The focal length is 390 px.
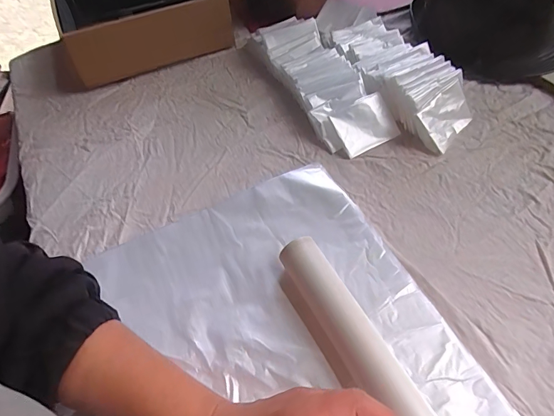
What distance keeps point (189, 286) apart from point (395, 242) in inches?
8.94

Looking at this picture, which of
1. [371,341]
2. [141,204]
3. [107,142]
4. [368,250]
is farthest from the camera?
[107,142]

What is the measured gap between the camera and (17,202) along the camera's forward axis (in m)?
0.587

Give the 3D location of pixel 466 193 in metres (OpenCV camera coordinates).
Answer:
(0.227, -0.018, 0.461)

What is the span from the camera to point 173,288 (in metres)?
0.395

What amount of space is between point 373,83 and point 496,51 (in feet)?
0.744

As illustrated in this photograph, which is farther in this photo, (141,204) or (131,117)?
(131,117)

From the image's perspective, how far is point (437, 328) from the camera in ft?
1.160

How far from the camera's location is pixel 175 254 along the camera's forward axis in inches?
16.44

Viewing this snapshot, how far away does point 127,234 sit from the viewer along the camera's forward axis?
0.446m

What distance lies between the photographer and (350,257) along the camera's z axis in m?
0.406

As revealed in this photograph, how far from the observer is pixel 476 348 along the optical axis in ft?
1.160

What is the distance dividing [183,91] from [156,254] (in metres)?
0.294

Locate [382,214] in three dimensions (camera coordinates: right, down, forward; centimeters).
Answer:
(12.3, 0.8, 44.9)

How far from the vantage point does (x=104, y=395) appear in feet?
0.852

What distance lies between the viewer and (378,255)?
15.90 inches

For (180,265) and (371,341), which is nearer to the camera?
(371,341)

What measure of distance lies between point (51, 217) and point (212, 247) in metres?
0.215

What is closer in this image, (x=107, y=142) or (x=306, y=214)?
(x=306, y=214)

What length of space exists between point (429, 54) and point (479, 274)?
312mm

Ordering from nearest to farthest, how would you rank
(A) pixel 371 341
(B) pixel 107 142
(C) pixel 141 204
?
(A) pixel 371 341 < (C) pixel 141 204 < (B) pixel 107 142

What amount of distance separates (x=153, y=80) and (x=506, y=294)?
1.878ft

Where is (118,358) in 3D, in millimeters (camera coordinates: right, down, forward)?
(-112, 106, 272)
